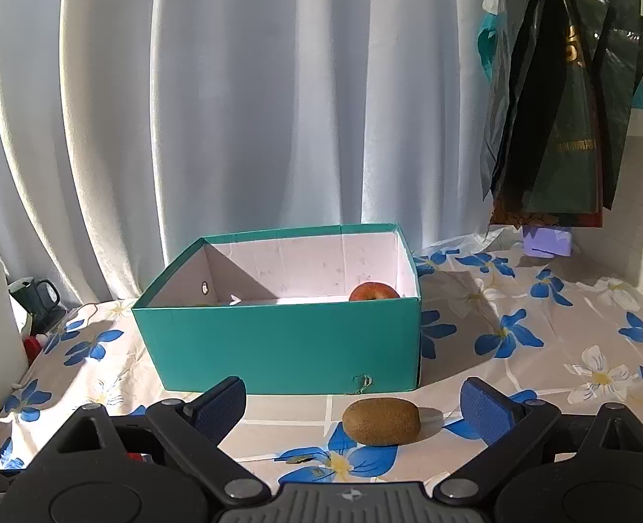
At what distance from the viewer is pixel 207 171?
54.4cm

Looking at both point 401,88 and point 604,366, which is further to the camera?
point 401,88

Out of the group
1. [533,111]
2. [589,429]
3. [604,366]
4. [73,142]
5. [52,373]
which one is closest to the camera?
[589,429]

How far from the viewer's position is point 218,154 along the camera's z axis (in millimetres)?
539

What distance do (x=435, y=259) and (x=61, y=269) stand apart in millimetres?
675

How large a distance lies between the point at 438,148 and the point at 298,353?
0.43 m

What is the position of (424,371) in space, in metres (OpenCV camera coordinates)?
(0.110, 0.117, 0.368)

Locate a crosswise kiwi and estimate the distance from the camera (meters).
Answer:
(381,421), 0.276 meters

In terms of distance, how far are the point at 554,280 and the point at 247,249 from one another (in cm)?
48.1

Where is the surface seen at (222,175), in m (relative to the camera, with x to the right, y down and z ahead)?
(-0.157, -0.137, 0.555)

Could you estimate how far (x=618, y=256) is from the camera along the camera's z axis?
481mm

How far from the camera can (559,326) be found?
15.67 inches

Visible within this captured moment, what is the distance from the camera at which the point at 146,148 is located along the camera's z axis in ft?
1.66

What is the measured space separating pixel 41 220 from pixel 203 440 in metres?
0.64

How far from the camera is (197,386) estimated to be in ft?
1.21

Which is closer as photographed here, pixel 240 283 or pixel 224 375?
pixel 224 375

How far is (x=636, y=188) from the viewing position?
41.6cm

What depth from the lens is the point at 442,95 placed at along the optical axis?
0.54 metres
